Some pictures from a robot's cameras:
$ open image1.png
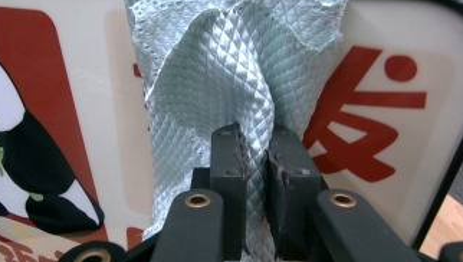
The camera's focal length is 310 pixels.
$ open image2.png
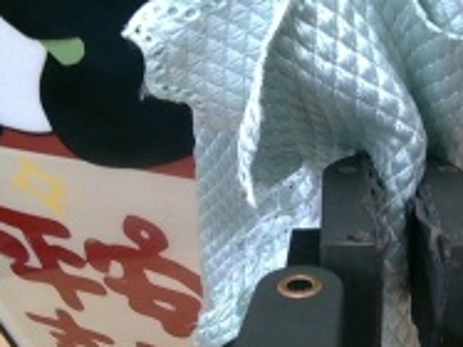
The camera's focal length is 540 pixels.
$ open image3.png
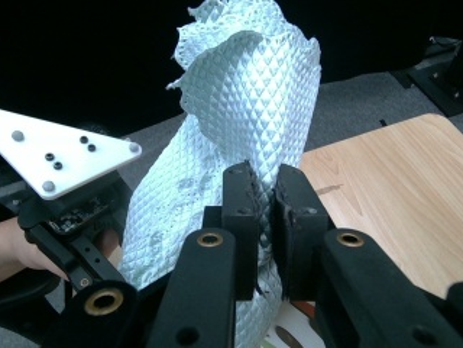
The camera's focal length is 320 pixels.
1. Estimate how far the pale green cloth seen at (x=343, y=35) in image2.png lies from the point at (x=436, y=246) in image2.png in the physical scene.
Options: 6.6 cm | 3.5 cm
3.5 cm
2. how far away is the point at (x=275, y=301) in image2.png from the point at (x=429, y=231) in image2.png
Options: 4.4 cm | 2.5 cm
2.5 cm
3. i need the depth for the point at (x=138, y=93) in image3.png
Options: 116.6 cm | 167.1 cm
116.6 cm
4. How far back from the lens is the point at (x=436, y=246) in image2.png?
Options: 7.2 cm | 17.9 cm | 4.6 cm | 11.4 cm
7.2 cm
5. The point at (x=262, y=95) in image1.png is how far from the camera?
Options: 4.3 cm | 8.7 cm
8.7 cm
